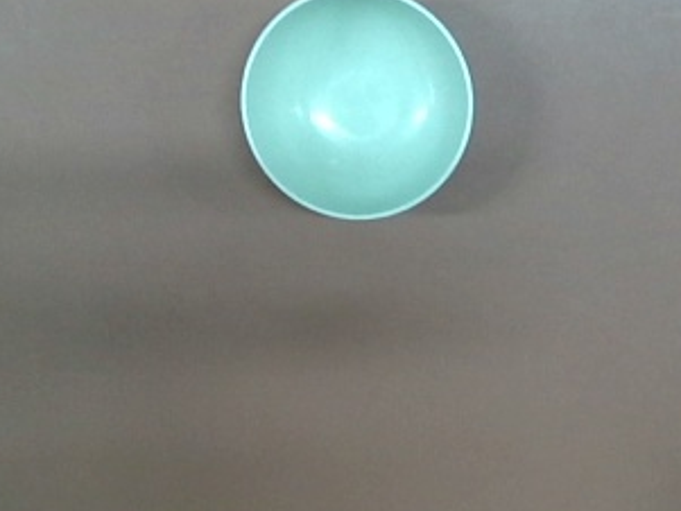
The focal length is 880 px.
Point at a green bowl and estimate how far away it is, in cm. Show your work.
Position in the image: (356, 78)
Opposite edges: (243, 102), (471, 102)
Span in the image = 471 − 243 = 228 px
True span ≈ 14.0 cm
Depth = focal length × true span / span in the image = 880 × 14.0 / 228 = 54.0 cm
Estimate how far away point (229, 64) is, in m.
0.56
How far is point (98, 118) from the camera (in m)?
0.57
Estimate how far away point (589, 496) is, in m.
0.62
